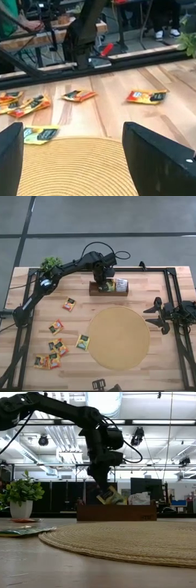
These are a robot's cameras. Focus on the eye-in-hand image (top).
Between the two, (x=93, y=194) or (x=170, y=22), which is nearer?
(x=93, y=194)

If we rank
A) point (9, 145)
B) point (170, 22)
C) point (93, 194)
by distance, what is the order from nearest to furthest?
point (9, 145), point (93, 194), point (170, 22)

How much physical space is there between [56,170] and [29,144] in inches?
3.96

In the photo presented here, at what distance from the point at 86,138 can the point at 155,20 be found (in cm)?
384.4

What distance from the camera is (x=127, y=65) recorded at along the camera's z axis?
78.7cm

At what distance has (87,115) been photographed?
533 mm

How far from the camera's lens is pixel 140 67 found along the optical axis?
784 millimetres

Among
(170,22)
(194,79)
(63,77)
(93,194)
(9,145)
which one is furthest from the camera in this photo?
(170,22)

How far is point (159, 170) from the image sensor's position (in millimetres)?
82

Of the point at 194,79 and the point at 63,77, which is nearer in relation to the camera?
the point at 194,79

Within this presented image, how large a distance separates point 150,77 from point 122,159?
35.3 centimetres

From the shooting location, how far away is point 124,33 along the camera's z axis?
401.2 centimetres

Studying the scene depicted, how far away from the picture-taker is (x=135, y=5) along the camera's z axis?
12.787 ft

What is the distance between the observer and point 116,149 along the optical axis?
16.29 inches

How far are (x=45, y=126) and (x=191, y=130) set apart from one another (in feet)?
0.883

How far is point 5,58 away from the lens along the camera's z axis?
729 mm

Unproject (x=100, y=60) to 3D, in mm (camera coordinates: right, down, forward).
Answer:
(6, -119, 810)

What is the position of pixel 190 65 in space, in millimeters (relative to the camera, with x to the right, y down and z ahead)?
(251, -91, 739)

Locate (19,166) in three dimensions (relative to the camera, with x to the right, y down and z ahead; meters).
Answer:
(-0.030, 0.026, 0.093)

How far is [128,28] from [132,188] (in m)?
3.893

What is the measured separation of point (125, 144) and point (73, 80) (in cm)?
65.1

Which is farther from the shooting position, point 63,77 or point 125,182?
point 63,77

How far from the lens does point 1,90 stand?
2.498 feet
